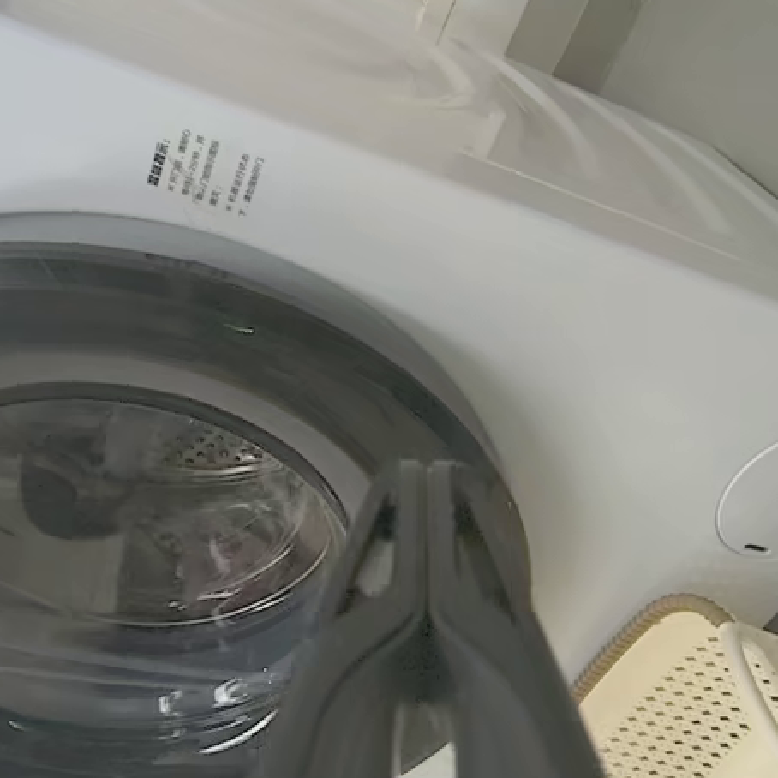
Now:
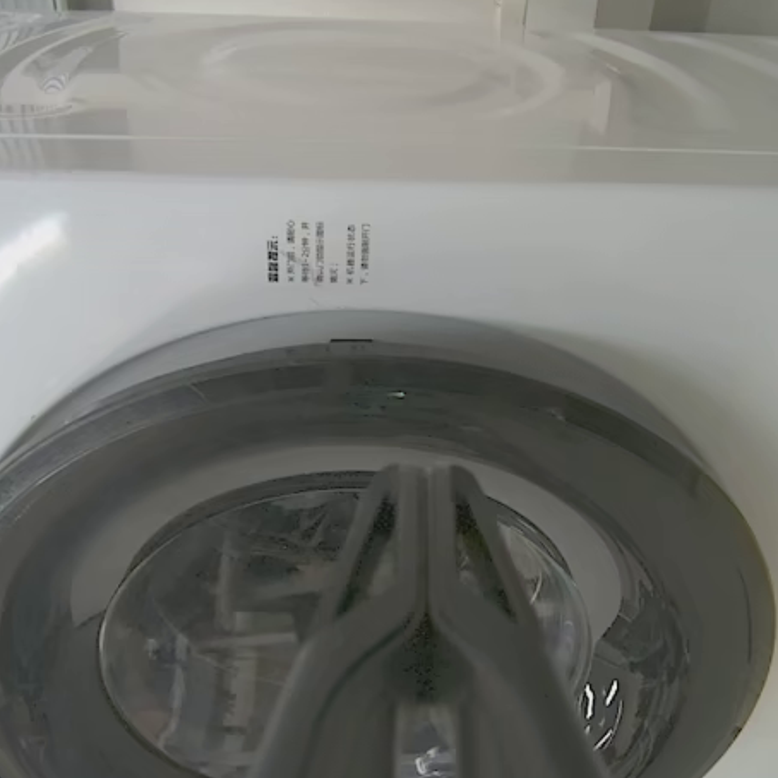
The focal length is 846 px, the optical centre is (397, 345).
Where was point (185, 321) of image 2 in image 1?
[48, 197]
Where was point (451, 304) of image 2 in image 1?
[319, 260]
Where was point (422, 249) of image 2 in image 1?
[308, 199]
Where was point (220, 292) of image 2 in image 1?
[92, 177]
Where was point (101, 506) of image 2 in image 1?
out of view
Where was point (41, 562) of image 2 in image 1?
out of view
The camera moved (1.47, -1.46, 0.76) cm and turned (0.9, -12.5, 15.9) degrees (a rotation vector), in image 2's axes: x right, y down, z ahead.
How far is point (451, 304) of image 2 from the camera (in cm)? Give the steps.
Match in image 1: (319, 260)
Lens distortion: small
Without the rotation = (319, 260) rotated by (-0.9, 12.5, -15.9) degrees = (483, 272)
Shift in x = 483 - 451 = 32 px
Pixels from centre = 483 - 397 = 86 px
Depth = (focal length * move right - pixels from centre * move ahead) / shift = (846 * 1.47 - 86 * 0.76) / 32 = (1243.62 - 65.36) / 32 = 1178.26 / 32 = 36.8 cm
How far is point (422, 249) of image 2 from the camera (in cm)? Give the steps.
Match in image 1: (308, 199)
Lens distortion: small
Without the rotation = (308, 199) rotated by (-0.9, 12.5, -15.9) degrees = (456, 217)
Shift in x = 456 - 422 = 34 px
Pixels from centre = 456 - 397 = 59 px
Depth = (focal length * move right - pixels from centre * move ahead) / shift = (846 * 1.47 - 59 * 0.76) / 34 = (1243.62 - 44.84) / 34 = 1198.78 / 34 = 35.3 cm
